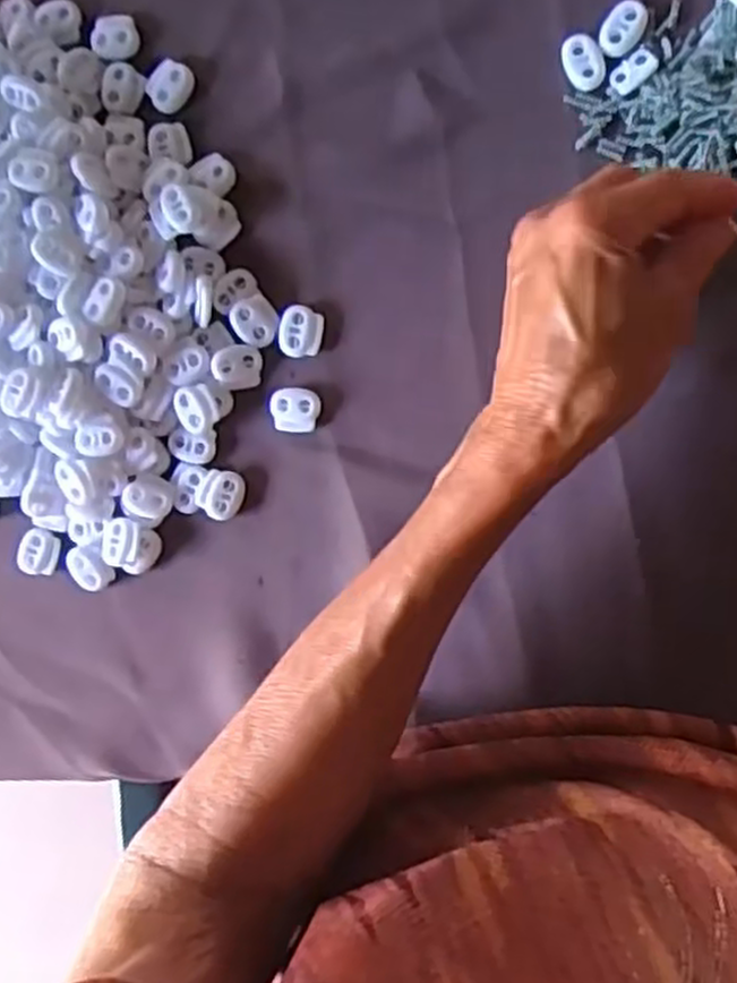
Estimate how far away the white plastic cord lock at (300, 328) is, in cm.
38.1
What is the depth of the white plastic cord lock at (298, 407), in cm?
38.3
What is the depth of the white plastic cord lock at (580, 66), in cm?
35.7
